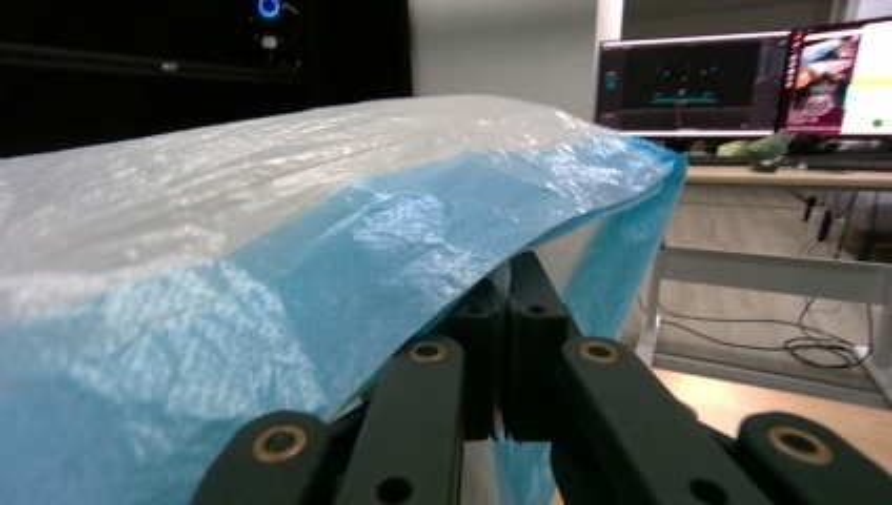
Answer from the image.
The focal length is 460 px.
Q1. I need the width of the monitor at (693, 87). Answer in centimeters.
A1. About 33 cm, judging by the image.

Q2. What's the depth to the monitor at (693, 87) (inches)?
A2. I'd estimate 63 in.

